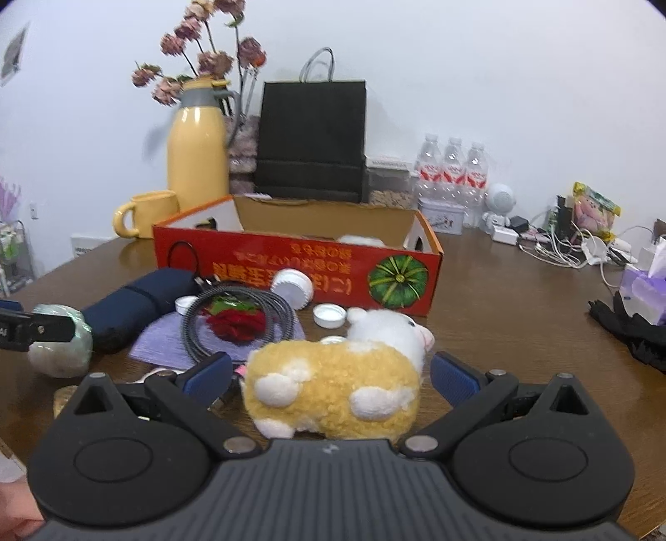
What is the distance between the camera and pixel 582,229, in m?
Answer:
0.661 metres
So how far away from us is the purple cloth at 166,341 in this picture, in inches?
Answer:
8.5 inches
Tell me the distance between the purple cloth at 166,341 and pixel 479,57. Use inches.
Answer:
35.3 inches
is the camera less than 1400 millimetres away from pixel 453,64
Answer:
yes
